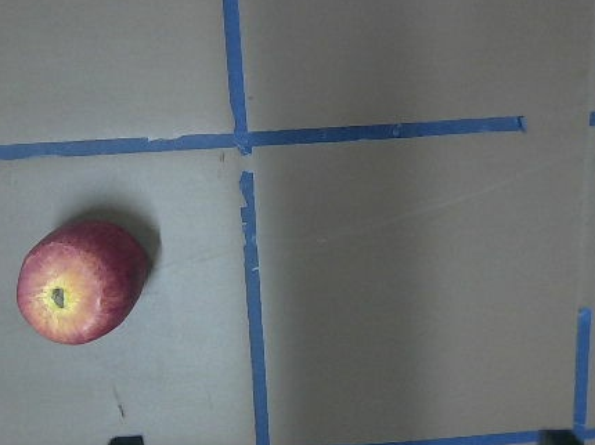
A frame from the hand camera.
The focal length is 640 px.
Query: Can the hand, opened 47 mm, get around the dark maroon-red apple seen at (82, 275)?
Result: no
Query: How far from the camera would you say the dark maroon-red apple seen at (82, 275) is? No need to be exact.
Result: roughly 384 mm
